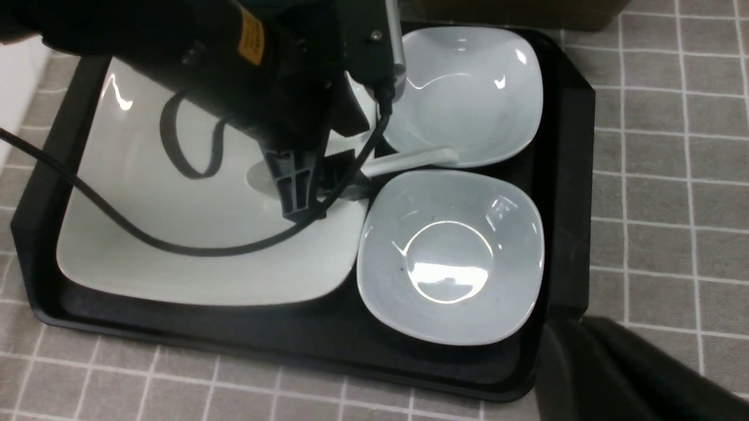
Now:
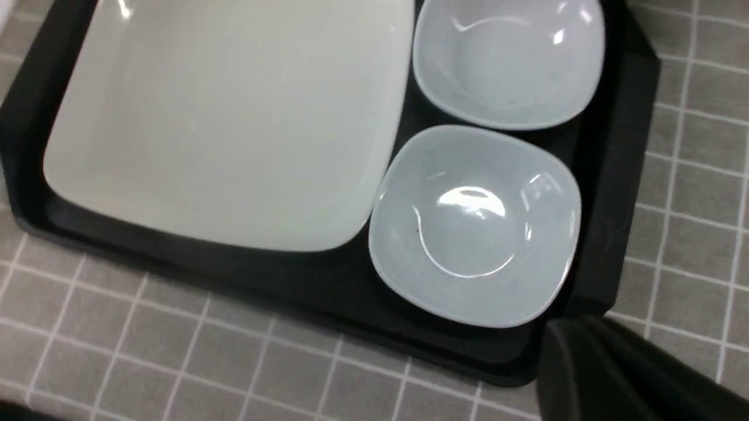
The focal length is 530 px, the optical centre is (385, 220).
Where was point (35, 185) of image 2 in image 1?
[50, 277]
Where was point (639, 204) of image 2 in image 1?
[596, 218]
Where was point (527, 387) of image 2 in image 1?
[526, 398]
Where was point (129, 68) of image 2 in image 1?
[127, 164]
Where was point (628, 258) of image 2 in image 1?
[596, 267]
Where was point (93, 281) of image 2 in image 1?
[109, 362]
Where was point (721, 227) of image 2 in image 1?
[675, 228]
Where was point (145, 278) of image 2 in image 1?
[157, 351]
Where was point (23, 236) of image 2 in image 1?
[41, 328]
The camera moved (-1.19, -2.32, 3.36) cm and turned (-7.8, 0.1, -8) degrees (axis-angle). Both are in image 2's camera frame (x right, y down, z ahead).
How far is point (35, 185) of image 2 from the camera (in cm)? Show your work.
Match in image 1: (50, 277)
Lens distortion: small
Without the rotation = (50, 277) rotated by (7.8, -0.1, 8) degrees = (49, 158)
Shift in y = 158 - 185 = -27 px
Pixels from centre = 158 - 220 = -62 px
Depth = (focal length * move down - pixels from centre * move ahead) / shift = (530 * (-2.32) - (-62) * 3.36) / (-27) = (-1229.6 - (-208.32)) / (-27) = -1021.28 / (-27) = 37.8 cm
